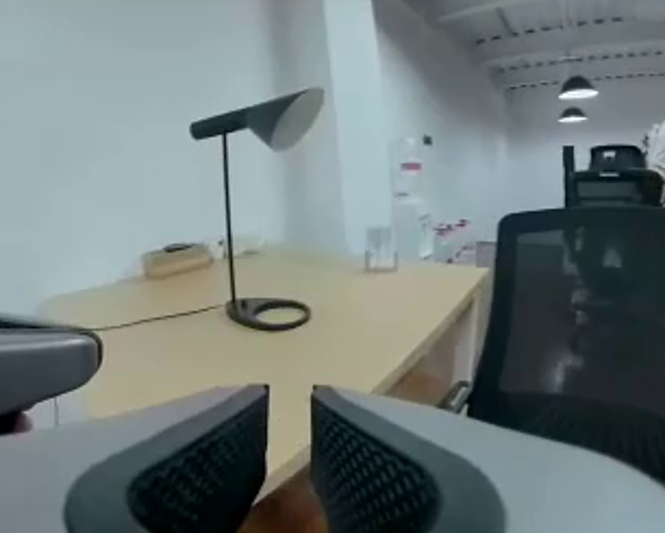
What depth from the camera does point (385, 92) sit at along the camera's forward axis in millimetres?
2356

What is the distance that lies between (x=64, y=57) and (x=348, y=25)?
1424 mm

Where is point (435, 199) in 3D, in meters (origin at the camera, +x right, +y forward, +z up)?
(1.043, 3.189, 0.660)

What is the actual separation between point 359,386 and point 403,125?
2.582m

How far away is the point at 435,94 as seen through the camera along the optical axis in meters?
3.068

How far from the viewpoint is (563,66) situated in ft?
12.500

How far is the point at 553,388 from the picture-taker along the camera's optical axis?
52.4 cm

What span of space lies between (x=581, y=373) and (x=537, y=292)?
161 millimetres

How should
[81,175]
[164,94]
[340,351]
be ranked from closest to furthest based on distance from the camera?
[340,351] < [81,175] < [164,94]

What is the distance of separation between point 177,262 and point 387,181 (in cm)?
133.4

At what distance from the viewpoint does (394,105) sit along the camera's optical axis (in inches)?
97.41

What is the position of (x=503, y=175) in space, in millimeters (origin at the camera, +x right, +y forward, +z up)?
(2694, 4747, 1366)

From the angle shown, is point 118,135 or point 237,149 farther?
point 237,149

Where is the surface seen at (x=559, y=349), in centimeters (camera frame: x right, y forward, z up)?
(40.0, 52.6, -15.2)

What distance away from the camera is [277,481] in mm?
329

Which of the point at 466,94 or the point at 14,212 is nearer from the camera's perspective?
the point at 14,212

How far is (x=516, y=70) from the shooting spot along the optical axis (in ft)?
13.821

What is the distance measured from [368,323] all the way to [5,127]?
1.212 metres

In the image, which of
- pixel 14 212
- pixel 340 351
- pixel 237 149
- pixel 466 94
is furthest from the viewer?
pixel 466 94

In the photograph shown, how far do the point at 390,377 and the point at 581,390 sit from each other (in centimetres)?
34.4

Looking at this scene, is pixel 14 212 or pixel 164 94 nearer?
pixel 14 212

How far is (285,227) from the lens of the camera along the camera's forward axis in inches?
66.32

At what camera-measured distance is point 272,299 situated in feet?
2.608
